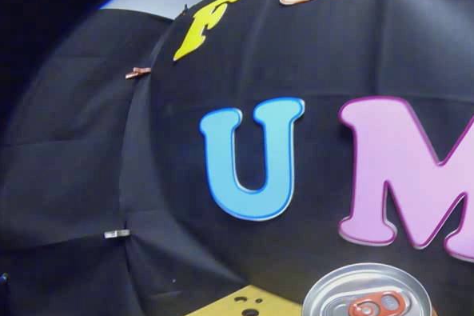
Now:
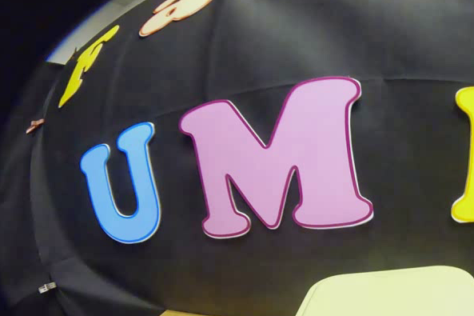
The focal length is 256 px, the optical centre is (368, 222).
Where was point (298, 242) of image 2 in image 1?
[438, 267]
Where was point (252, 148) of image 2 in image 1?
[423, 160]
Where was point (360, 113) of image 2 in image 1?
out of view
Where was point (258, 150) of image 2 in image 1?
[429, 165]
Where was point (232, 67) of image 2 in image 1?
[411, 64]
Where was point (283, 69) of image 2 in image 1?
[470, 83]
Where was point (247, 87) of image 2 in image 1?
[426, 92]
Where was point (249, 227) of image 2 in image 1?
[393, 240]
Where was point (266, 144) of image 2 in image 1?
[441, 161]
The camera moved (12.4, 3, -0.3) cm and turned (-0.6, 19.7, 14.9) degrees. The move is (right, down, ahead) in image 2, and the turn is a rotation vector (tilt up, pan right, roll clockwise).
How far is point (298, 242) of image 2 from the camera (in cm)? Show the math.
Same point in image 1: (438, 267)
Lens distortion: too large to triangulate
Depth ≈ 48.3 cm
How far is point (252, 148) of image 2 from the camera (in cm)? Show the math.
Same point in image 1: (423, 160)
Lens distortion: too large to triangulate
Depth ≈ 39.8 cm
